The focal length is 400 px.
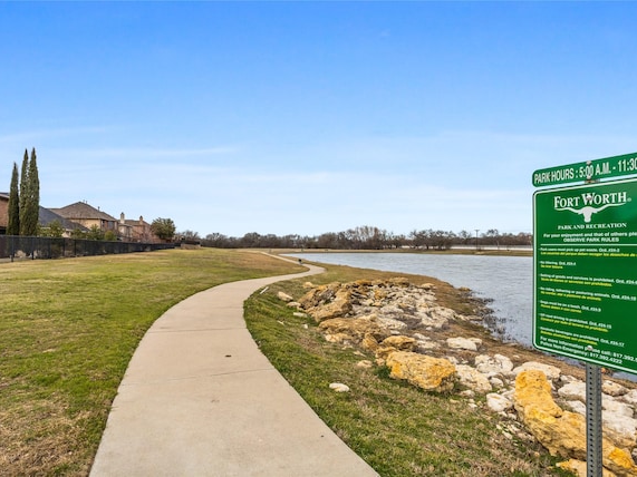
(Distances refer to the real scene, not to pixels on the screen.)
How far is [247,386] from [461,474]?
280 centimetres

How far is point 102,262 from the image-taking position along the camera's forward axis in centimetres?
2615

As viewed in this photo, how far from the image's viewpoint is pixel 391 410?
193 inches

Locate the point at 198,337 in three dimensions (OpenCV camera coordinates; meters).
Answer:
(-2.36, 1.94, 7.81)

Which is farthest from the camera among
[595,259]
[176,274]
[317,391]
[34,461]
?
[176,274]

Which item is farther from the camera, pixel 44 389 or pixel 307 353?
pixel 307 353

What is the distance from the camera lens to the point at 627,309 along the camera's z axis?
8.10ft

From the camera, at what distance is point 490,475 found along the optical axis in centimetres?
361

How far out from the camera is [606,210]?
257 centimetres

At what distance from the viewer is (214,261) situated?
119 ft

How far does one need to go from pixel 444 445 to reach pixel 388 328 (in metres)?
8.24

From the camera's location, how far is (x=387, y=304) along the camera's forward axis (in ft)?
58.2

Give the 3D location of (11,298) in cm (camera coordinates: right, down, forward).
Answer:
(-832, 162, 1080)

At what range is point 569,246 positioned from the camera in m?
2.82

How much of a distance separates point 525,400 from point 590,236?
3.29m

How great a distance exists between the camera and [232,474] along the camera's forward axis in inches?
126

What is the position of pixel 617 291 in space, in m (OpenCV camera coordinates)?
(1.90, 0.34, 2.53)

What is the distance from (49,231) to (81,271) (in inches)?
1107

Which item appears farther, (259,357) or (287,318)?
(287,318)

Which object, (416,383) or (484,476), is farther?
(416,383)

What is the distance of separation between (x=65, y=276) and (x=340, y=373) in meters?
14.3

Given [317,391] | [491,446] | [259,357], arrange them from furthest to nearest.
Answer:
1. [259,357]
2. [317,391]
3. [491,446]

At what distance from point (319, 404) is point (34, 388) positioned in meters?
3.58
